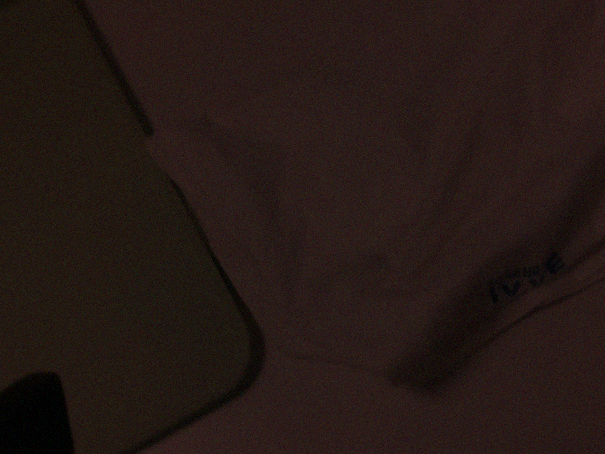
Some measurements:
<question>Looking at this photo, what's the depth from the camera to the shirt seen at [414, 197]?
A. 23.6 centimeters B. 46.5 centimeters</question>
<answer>B. 46.5 centimeters</answer>
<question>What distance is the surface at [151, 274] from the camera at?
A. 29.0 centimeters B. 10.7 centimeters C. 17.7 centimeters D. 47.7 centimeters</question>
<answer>D. 47.7 centimeters</answer>
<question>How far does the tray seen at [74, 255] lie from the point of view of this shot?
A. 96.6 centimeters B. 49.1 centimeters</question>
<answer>B. 49.1 centimeters</answer>
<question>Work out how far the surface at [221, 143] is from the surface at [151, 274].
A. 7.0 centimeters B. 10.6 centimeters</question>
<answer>B. 10.6 centimeters</answer>
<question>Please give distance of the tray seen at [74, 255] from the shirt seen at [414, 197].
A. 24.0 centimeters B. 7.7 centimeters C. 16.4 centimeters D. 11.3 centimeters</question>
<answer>A. 24.0 centimeters</answer>
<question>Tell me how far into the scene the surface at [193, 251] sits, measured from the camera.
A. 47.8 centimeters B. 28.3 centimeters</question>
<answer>A. 47.8 centimeters</answer>
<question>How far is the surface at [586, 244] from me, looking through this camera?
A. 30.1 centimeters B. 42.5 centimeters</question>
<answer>B. 42.5 centimeters</answer>
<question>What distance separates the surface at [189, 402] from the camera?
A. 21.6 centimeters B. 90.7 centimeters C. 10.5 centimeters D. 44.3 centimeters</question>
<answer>D. 44.3 centimeters</answer>
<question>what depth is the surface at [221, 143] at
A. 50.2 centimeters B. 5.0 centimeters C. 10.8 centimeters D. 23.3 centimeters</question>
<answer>A. 50.2 centimeters</answer>
